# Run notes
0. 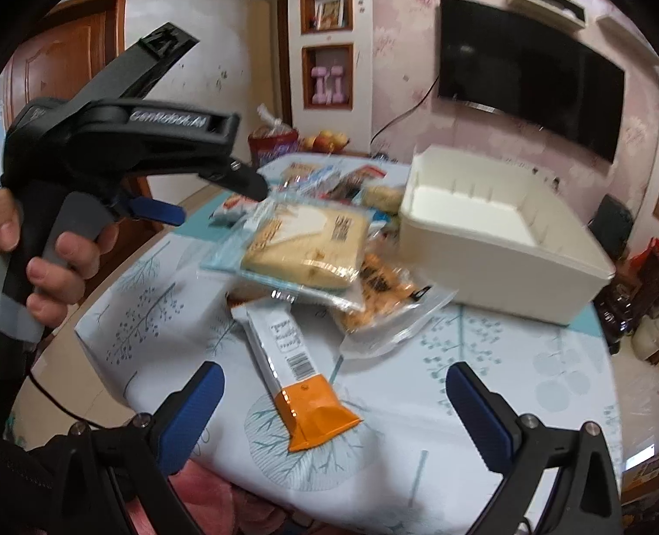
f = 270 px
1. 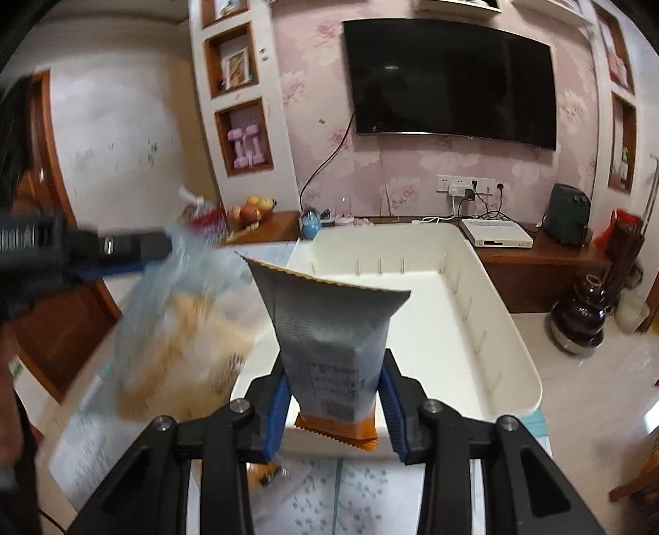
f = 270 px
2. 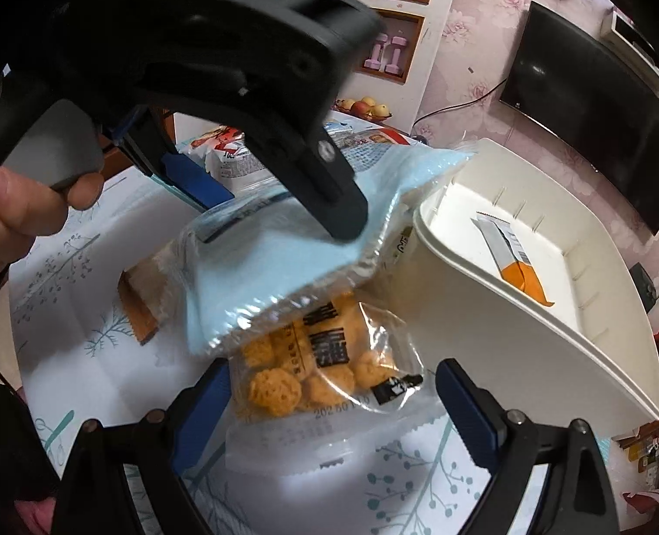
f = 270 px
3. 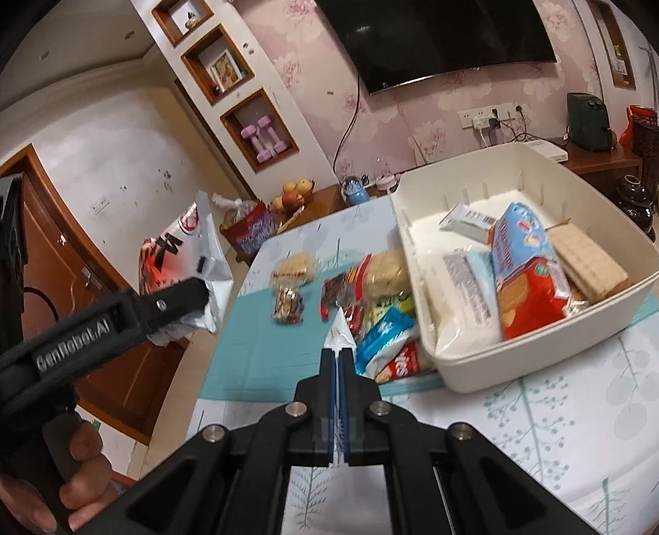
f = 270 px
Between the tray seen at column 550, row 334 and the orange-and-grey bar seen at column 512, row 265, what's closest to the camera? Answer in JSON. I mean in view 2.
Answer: {"estimate": "tray"}
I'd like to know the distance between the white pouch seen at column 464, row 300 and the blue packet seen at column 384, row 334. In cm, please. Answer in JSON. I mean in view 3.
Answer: {"estimate_cm": 8.6}
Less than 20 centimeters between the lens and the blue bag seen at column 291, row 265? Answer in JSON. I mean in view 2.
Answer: {"estimate": true}
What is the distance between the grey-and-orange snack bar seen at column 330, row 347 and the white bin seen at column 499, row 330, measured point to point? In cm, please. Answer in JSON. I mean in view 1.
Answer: {"estimate_cm": 22.0}
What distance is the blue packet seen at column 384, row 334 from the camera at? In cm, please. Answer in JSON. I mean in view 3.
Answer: {"estimate_cm": 25.5}
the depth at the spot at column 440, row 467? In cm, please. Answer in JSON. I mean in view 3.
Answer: {"estimate_cm": 6.0}
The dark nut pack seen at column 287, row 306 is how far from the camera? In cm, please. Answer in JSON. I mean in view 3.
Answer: {"estimate_cm": 38.7}
